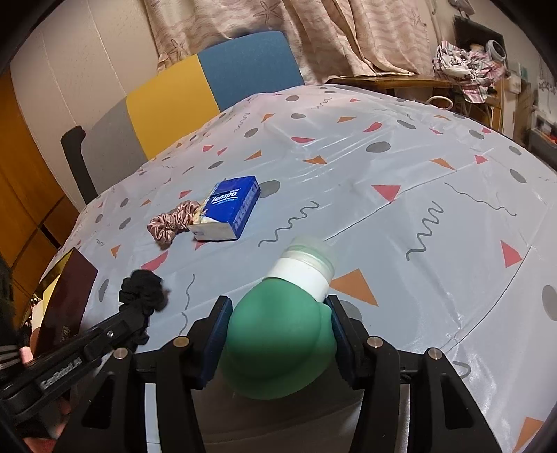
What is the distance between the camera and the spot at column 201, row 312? Approximately 152mm.
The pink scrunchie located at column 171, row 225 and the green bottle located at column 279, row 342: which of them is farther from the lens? The pink scrunchie.
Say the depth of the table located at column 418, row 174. Approximately 183mm.
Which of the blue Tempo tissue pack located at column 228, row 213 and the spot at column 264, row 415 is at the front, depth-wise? The spot at column 264, row 415.
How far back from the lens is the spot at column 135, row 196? Approximately 452mm.
